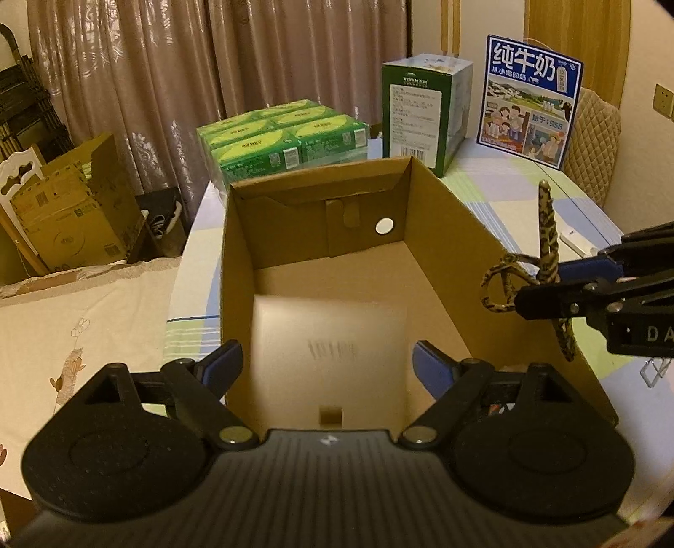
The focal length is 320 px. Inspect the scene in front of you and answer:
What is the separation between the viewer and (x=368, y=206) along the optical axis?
36.7 centimetres

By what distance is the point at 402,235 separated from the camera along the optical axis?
0.416 m

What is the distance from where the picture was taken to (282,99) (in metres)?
1.320

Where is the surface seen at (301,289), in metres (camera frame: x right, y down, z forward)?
(-0.033, 0.026, 0.372)

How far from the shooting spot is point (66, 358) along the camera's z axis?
597 mm

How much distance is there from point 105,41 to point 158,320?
1353 millimetres

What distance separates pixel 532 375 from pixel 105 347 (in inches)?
33.29

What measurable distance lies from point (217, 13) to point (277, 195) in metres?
1.185

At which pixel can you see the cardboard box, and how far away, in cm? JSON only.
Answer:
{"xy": [442, 236], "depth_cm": 31.2}

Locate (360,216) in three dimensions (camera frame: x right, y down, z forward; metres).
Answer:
(0.038, -0.062, 0.375)

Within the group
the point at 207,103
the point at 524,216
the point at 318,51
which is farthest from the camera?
the point at 207,103

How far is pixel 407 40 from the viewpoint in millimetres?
1127

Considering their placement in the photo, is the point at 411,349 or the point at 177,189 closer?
the point at 411,349

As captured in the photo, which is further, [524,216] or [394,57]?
[394,57]

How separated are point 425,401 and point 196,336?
0.253 meters

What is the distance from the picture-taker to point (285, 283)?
0.381m

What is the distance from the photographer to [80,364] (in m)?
0.584

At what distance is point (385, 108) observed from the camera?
50.8 cm
